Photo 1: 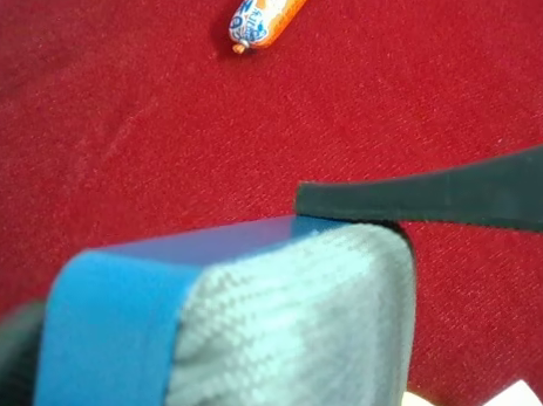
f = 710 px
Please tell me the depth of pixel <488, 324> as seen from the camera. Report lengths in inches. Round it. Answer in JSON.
{"estimate_in": 16}
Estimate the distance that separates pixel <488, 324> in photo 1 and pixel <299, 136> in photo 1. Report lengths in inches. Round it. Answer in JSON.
{"estimate_in": 6}
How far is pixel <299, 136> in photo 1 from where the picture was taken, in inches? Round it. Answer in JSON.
{"estimate_in": 16}
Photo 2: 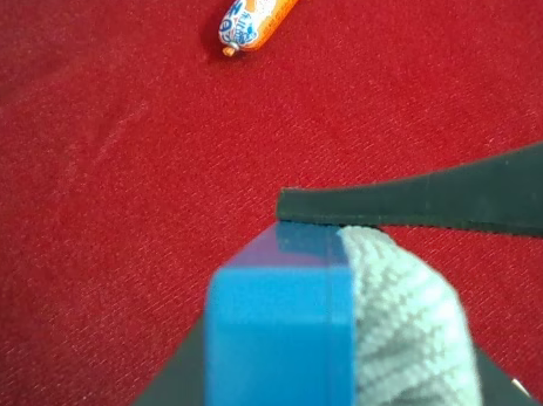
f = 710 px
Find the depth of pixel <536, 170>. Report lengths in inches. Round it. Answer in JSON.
{"estimate_in": 5}
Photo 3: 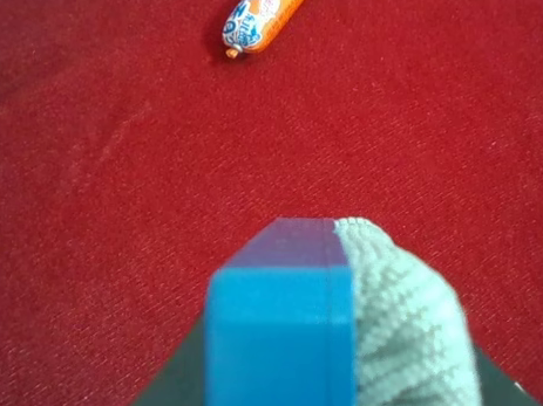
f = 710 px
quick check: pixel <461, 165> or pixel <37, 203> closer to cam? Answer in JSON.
{"estimate": "pixel <37, 203>"}
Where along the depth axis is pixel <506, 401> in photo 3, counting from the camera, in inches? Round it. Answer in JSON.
{"estimate_in": 3}
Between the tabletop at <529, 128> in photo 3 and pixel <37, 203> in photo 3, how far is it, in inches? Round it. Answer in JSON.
{"estimate_in": 12}
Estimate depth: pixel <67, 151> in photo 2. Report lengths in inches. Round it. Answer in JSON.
{"estimate_in": 15}
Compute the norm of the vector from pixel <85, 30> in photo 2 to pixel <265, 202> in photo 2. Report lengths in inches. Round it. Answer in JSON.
{"estimate_in": 6}
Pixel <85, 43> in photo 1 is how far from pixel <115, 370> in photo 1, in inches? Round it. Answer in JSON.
{"estimate_in": 14}
